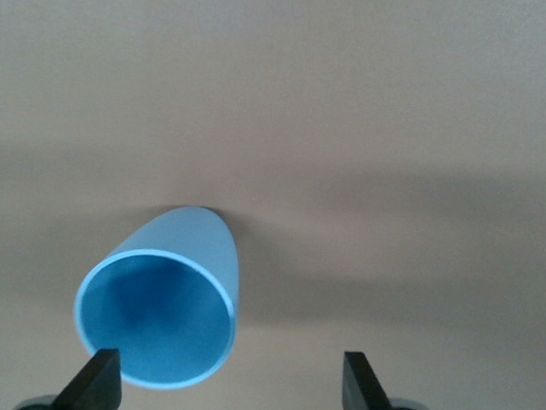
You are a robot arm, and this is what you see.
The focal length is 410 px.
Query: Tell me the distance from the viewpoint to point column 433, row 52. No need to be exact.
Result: The depth is 0.26 meters.
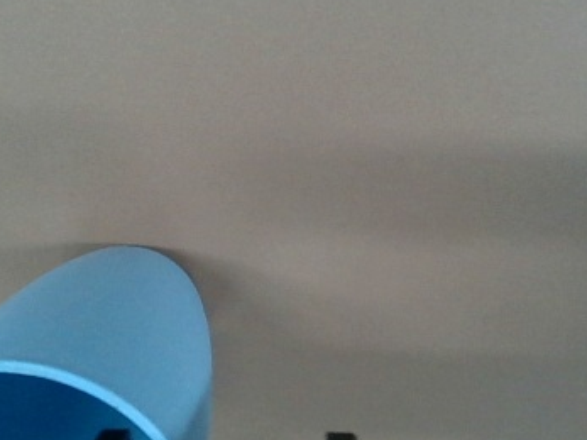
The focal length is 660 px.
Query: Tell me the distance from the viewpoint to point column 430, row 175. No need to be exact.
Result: The depth is 0.23 meters.
